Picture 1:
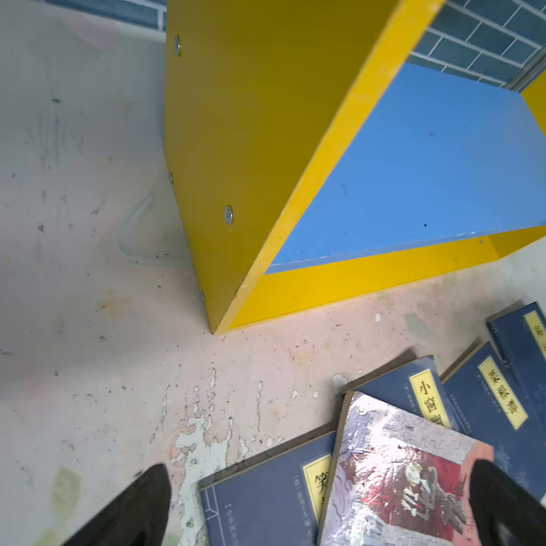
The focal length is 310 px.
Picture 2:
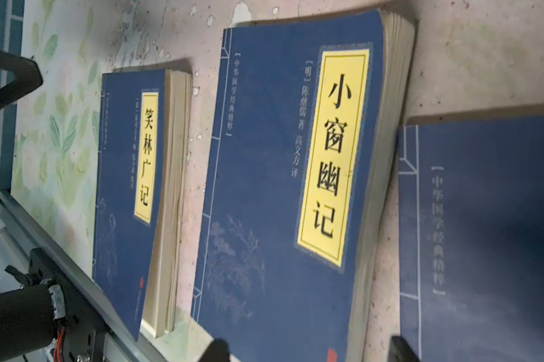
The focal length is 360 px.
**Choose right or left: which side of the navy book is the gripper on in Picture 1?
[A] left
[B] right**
A

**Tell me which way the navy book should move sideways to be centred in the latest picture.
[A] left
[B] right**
B

